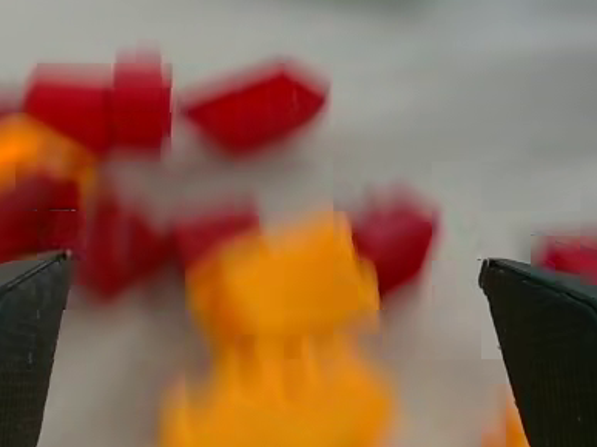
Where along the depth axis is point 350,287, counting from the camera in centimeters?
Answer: Roughly 16.3 cm.
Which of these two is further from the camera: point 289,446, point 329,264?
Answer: That's point 329,264.
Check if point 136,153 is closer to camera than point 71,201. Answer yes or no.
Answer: No
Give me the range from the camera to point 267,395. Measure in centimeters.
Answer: About 13.3 cm from the camera.
